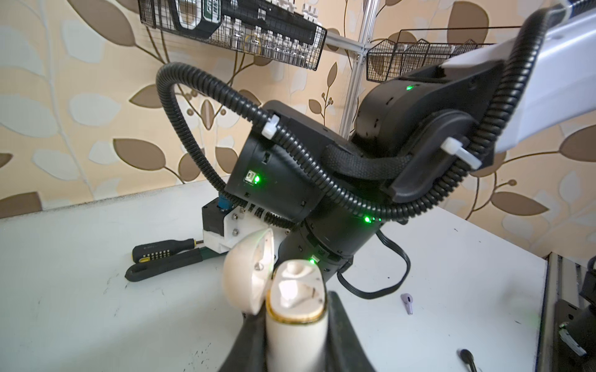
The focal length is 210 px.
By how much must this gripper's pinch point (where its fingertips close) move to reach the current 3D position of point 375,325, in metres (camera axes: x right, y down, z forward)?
(0.116, 0.146, 0.214)

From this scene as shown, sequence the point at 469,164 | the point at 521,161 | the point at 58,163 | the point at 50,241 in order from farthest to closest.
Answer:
the point at 521,161 → the point at 58,163 → the point at 50,241 → the point at 469,164

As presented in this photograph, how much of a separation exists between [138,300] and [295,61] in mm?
524

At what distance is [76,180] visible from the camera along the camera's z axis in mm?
455

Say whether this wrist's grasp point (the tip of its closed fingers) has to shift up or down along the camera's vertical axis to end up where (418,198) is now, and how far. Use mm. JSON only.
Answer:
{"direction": "up", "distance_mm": 43}

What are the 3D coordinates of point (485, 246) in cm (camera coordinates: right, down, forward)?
(46.4, 14.1, 51.2)

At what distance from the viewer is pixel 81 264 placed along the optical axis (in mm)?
331

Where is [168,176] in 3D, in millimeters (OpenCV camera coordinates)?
(-352, -22, 570)

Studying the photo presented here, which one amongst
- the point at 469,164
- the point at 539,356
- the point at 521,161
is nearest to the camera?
the point at 469,164

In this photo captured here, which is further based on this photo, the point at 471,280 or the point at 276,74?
the point at 276,74

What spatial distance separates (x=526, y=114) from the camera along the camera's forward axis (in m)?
0.122

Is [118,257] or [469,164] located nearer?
[469,164]

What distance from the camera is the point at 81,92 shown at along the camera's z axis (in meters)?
0.412

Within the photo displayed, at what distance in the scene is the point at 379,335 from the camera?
298 millimetres

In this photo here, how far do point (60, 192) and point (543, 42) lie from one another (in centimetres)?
73.1

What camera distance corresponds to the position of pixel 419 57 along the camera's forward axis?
0.646m

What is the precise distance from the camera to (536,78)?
0.385 ft

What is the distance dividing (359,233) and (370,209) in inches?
1.40

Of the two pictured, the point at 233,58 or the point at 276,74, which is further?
the point at 276,74

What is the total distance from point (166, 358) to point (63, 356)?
109 mm

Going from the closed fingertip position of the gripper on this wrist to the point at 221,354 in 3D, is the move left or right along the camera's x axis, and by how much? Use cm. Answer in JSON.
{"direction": "left", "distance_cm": 9.3}

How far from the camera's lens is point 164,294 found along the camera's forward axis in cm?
30.7

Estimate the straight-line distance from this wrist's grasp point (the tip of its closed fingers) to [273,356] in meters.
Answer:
0.032

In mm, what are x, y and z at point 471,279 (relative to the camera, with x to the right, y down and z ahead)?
(346, 176, 411)

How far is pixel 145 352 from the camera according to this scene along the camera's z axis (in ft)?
0.807

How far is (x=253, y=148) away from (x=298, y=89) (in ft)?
2.173
